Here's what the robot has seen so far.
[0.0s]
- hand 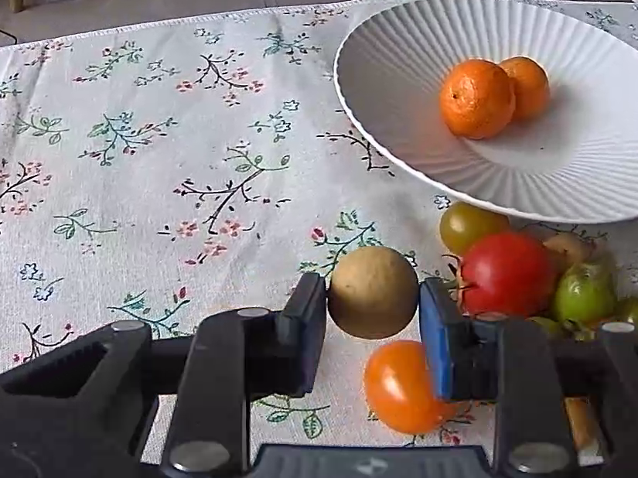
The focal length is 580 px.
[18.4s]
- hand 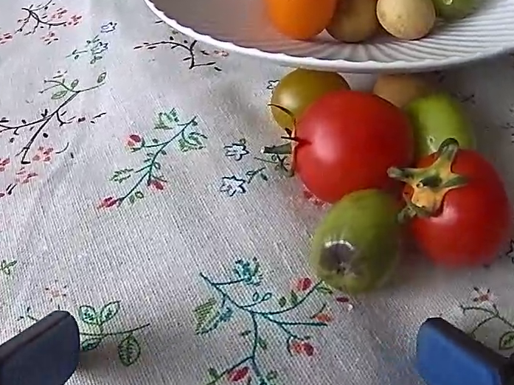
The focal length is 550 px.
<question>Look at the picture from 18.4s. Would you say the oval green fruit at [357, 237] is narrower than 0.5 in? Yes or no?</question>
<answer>No</answer>
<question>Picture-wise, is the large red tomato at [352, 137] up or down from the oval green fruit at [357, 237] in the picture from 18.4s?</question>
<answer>Up</answer>
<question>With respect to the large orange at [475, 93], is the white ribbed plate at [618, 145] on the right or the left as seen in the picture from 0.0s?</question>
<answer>Right</answer>
